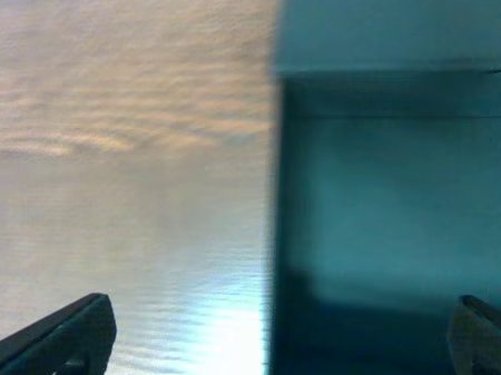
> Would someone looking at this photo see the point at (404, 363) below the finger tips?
yes
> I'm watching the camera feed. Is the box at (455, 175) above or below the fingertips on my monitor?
above
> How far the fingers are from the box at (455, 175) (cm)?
21
